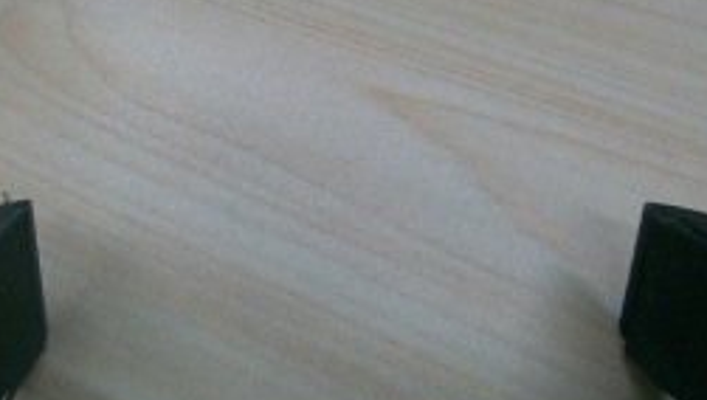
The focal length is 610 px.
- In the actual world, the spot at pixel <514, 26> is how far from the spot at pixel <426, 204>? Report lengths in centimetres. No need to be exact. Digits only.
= 5
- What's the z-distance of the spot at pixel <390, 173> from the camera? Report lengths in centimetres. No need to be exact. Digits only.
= 11
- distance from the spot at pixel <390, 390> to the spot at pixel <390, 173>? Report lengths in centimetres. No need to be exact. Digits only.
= 4
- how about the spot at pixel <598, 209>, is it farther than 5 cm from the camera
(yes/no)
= yes
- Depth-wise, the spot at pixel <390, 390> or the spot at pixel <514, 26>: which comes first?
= spot at pixel <390, 390>
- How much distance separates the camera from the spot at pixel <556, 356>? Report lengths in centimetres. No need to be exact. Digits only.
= 10
